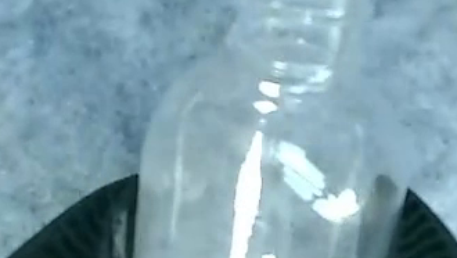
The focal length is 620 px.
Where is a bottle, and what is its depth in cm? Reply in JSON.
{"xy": [270, 201], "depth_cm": 11.2}
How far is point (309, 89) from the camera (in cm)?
10.9
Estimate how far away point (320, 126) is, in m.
0.110
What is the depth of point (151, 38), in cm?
11.4
